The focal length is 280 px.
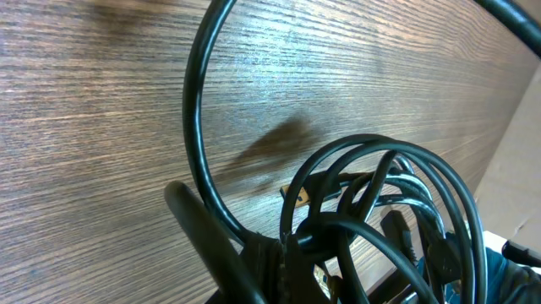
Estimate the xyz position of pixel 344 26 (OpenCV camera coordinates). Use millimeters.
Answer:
(40, -68, 147)

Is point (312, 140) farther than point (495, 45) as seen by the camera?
No

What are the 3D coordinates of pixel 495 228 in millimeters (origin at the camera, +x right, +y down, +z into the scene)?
(582, 196, 702)

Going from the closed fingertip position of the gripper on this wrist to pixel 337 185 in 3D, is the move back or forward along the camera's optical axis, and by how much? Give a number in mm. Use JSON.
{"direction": "forward", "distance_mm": 44}

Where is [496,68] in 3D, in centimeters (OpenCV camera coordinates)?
(31.9, -11.9, 38.4)

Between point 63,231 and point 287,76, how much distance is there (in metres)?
0.111

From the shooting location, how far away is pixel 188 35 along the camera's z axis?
0.097 metres

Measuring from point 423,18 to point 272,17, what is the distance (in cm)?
14.2

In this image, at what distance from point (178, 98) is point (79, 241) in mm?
64

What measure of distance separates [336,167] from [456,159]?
1.285ft

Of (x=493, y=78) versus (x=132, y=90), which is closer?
(x=132, y=90)

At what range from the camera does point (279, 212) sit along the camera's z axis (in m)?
0.174

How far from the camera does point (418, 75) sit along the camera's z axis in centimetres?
22.9

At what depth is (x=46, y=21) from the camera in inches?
2.84

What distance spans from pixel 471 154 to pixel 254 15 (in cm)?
53.4

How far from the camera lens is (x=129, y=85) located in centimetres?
9.1

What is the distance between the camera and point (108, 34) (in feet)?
0.268

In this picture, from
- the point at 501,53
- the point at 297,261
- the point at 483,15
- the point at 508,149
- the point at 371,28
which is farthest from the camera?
the point at 508,149

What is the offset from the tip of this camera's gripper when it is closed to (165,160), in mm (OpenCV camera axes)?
(-41, -31, 14)

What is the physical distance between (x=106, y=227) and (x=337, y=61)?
13.9cm

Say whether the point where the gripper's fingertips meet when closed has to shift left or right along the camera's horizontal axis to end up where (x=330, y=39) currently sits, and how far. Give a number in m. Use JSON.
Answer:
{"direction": "right", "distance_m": 0.033}

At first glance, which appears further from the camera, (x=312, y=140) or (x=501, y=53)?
(x=501, y=53)

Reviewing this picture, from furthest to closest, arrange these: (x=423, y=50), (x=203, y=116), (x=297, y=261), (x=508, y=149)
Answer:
(x=508, y=149)
(x=423, y=50)
(x=203, y=116)
(x=297, y=261)

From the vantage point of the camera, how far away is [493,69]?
37.1cm

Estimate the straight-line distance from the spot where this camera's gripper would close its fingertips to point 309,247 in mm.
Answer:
24

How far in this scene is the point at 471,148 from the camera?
473 millimetres

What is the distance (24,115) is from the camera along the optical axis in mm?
76
